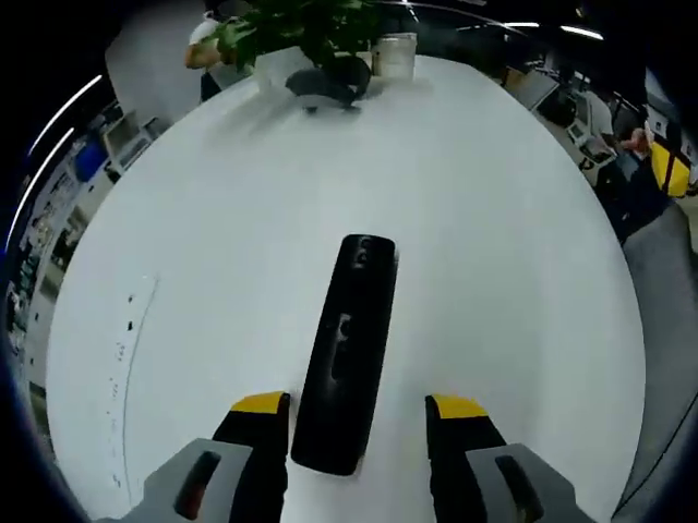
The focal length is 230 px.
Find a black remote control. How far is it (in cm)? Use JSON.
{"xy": [345, 354], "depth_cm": 13.4}
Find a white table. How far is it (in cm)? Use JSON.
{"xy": [525, 252], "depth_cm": 17.9}
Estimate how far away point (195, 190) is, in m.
0.239
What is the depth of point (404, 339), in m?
0.150
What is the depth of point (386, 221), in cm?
19.5
